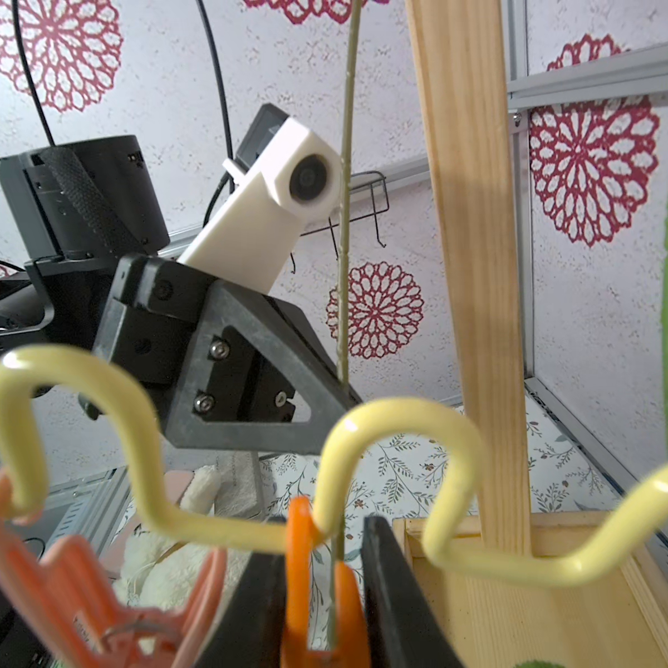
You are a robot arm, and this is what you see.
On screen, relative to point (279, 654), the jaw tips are higher.
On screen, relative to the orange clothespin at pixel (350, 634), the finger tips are higher.
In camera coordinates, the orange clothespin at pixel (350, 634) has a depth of 7 centimeters.
